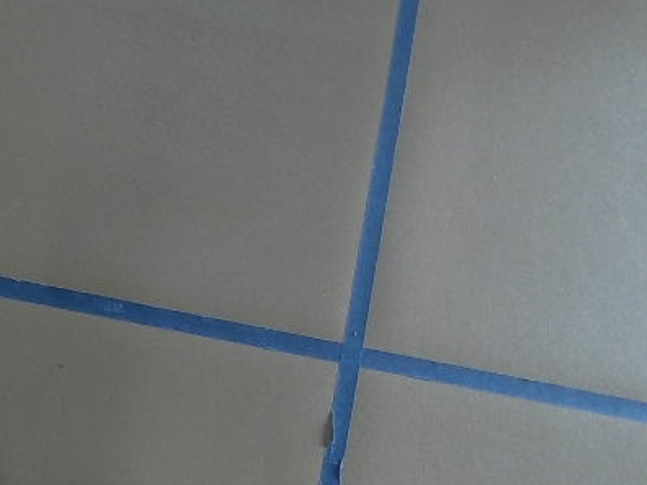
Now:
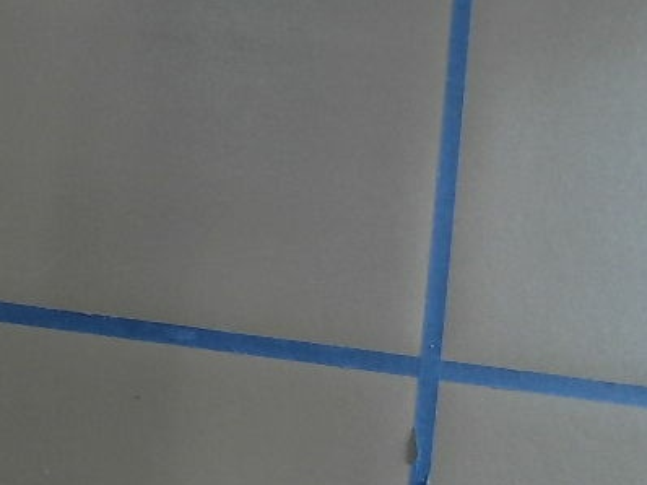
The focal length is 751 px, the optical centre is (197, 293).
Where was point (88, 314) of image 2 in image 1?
[17, 280]
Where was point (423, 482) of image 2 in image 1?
[336, 465]
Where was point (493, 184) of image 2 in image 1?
[425, 180]
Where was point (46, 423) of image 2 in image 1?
out of view
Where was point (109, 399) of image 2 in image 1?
[33, 366]
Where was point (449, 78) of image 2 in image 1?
[391, 74]
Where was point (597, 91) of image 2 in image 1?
[532, 97]
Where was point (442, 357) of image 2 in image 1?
[365, 344]
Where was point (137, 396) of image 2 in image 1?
[61, 364]
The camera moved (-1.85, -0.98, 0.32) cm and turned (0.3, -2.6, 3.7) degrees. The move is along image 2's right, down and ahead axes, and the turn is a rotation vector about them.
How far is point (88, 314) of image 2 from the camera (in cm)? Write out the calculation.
Same point in image 1: (17, 280)
Lens distortion: small
With the camera's turn undone = (17, 280) rotated by (-0.3, 2.6, -3.7) degrees = (52, 294)
Parallax in x = 52 - 88 = -36 px
Pixels from centre = 52 - 197 = -145 px
Depth = (focal length · move right - pixels from centre · move ahead) / parallax = (751 · (-1.85) - (-145) · 0.32) / (-36) = (-1389.35 - (-46.4)) / (-36) = -1342.95 / (-36) = 37.3 cm
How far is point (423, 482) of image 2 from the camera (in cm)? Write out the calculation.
Same point in image 1: (336, 465)
Lens distortion: small
With the camera's turn undone = (336, 465) rotated by (-0.3, 2.6, -3.7) degrees = (383, 460)
Parallax in x = 383 - 423 = -40 px
Pixels from centre = 383 - 197 = 186 px
Depth = (focal length · move right - pixels from centre · move ahead) / parallax = (751 · (-1.85) - 186 · 0.32) / (-40) = (-1389.35 - 59.52) / (-40) = -1448.87 / (-40) = 36.2 cm
